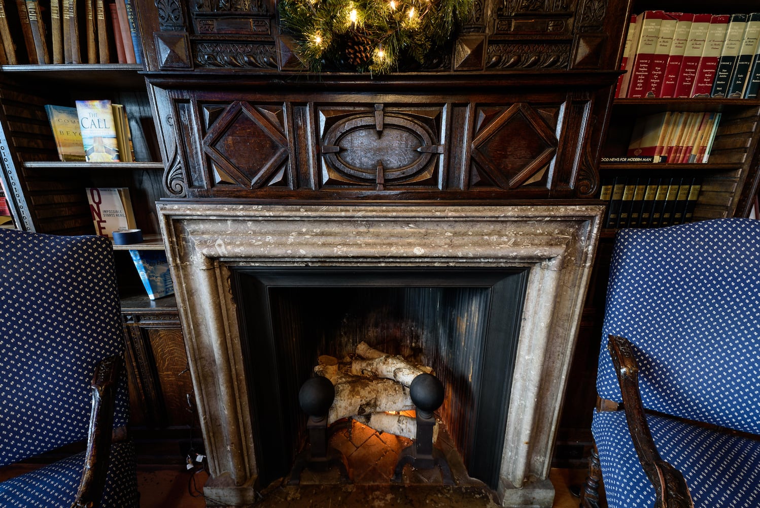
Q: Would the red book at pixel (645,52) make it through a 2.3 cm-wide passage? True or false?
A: False.
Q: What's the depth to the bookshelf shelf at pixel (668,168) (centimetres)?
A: 102 cm.
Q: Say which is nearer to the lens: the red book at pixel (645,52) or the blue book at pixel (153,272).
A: The red book.
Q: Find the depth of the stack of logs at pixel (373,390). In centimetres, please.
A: 123 cm.
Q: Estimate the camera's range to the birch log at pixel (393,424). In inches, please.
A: 50 in.
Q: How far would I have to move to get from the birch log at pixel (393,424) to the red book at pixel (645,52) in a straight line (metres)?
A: 1.40 m.
